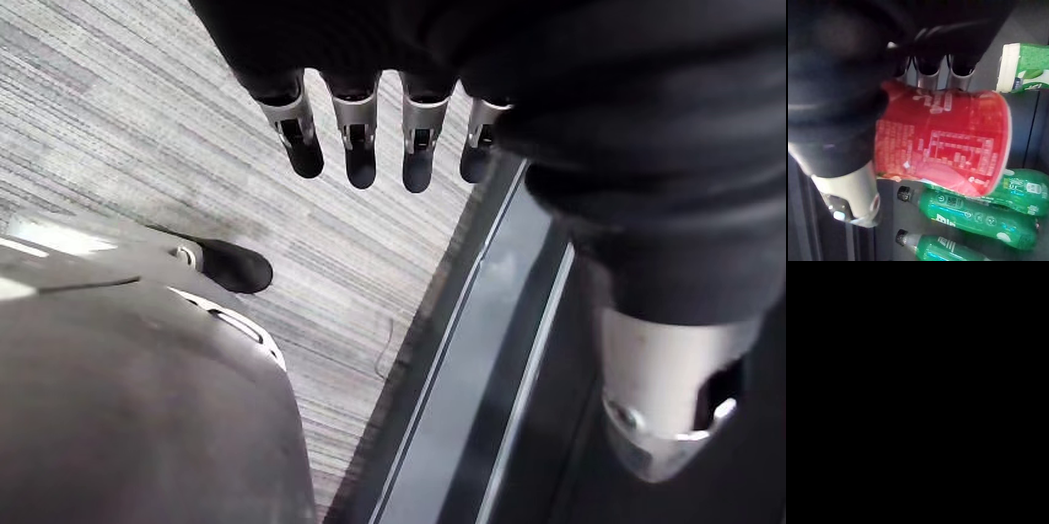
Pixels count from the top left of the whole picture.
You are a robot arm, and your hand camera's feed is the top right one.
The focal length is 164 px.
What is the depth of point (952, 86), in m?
0.127
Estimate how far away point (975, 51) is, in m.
0.083
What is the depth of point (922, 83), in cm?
13.7
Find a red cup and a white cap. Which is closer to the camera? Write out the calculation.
Red cup: at (944, 136), depth: about 8.8 cm
White cap: at (1007, 68), depth: about 18.3 cm
Depths: 8.8 < 18.3
Closer: red cup
